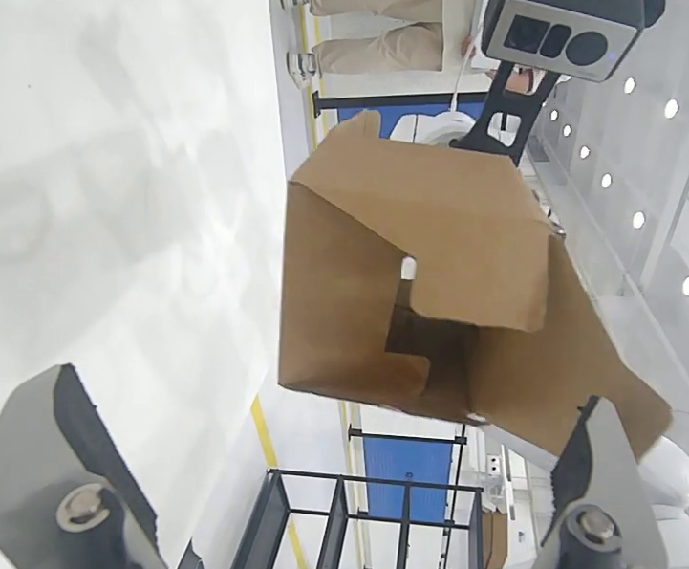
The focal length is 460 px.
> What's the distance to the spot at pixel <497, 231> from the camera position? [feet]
0.5 feet
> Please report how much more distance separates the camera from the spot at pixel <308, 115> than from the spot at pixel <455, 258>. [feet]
9.3 feet
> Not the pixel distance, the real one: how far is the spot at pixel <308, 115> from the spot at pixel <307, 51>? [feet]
1.1 feet
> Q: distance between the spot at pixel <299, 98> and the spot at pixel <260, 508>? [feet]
7.4 feet
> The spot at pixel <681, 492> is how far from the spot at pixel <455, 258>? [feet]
1.9 feet
